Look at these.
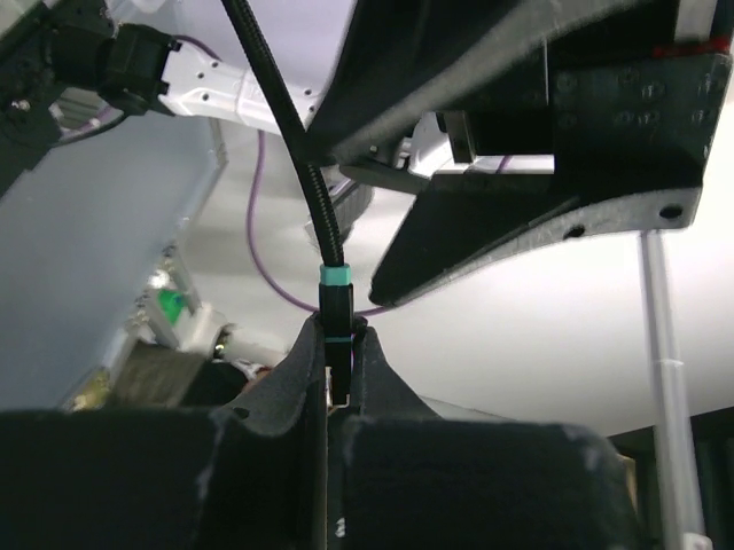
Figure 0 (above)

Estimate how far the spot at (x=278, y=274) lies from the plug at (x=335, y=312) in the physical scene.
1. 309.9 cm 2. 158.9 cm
2

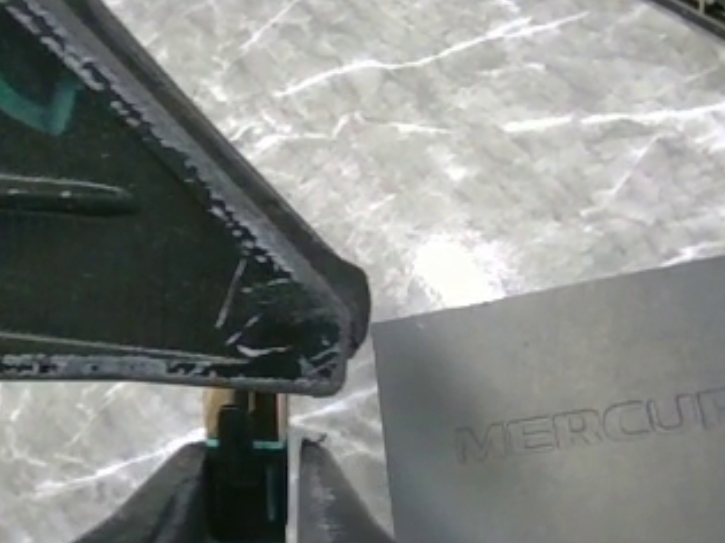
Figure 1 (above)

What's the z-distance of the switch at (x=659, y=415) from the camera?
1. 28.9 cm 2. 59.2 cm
1

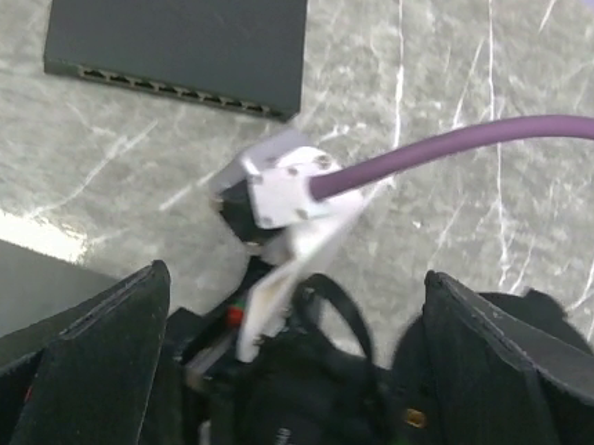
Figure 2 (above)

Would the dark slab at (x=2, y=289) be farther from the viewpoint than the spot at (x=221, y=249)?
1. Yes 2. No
2

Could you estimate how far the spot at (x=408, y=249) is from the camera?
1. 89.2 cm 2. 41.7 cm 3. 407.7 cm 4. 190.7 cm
2

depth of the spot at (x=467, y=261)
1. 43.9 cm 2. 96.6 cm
1

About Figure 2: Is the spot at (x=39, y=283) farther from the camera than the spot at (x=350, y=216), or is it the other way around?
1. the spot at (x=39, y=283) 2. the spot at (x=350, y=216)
1

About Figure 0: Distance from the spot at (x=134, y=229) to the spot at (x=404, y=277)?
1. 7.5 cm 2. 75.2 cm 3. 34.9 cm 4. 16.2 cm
2

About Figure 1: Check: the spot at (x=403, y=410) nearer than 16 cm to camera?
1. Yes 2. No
2

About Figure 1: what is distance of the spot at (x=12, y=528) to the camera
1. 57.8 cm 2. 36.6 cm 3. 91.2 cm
2

